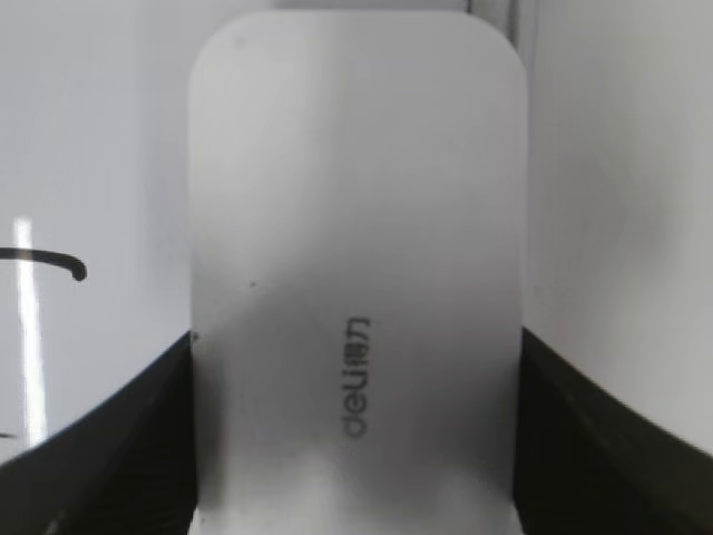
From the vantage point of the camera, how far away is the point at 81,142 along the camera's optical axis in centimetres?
16.3

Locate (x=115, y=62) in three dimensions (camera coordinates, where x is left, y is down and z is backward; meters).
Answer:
(0.071, -0.054, -0.161)

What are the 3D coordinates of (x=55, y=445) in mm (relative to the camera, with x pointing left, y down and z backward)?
(42, 27, -76)

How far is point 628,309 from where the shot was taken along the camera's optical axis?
0.16 meters

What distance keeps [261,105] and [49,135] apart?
4.08 inches

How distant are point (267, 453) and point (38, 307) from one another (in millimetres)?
110

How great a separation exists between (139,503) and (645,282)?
145 millimetres

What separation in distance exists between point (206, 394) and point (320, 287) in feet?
0.09

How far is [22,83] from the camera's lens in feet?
0.53

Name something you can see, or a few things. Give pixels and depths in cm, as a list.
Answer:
- eraser (357, 223): 9.5 cm

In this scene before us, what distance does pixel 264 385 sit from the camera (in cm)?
9.7

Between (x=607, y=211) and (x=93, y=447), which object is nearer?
(x=93, y=447)

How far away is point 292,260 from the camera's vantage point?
9.5 cm

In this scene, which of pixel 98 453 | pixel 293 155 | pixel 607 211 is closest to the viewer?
pixel 98 453

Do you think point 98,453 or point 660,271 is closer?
point 98,453

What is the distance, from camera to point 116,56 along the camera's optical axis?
160 millimetres

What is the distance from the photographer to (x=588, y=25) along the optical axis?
0.15 meters

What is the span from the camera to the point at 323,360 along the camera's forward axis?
96 mm
